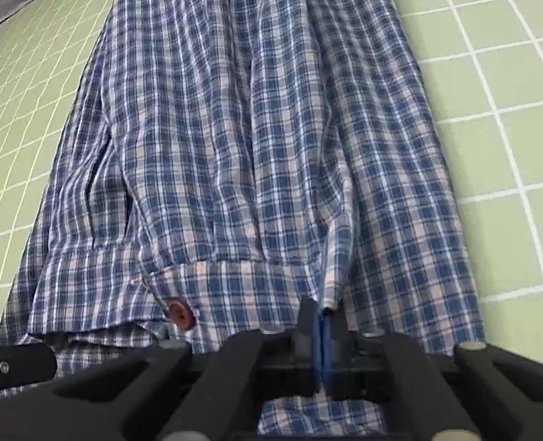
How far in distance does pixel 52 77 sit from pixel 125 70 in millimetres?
228

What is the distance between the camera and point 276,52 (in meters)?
0.237

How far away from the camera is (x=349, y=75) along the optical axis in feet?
0.798

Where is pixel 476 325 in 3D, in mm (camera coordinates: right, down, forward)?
(77, 41, 159)

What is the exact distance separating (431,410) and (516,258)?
137 mm

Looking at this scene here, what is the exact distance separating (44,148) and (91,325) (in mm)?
223

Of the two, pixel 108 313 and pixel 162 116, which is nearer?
pixel 108 313

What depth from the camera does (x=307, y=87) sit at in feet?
0.707

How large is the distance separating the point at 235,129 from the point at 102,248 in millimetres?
95

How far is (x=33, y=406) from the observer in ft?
0.204

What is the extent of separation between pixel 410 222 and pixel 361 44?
0.416ft

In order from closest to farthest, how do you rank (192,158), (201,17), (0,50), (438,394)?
(438,394) < (192,158) < (201,17) < (0,50)

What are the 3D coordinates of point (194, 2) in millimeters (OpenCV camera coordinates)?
(-56, -146, 285)

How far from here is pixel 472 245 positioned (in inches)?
7.29

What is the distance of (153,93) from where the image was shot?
25.4 centimetres

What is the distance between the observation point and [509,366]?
0.250ft

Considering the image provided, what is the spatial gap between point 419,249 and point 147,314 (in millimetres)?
122

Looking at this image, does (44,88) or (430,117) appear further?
(44,88)

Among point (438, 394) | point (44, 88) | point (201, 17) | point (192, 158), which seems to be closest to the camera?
point (438, 394)

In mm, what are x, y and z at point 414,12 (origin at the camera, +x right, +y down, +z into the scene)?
(91, -135, 266)

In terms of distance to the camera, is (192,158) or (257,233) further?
(192,158)

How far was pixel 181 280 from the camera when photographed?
19.1 centimetres

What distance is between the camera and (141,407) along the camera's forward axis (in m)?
0.068
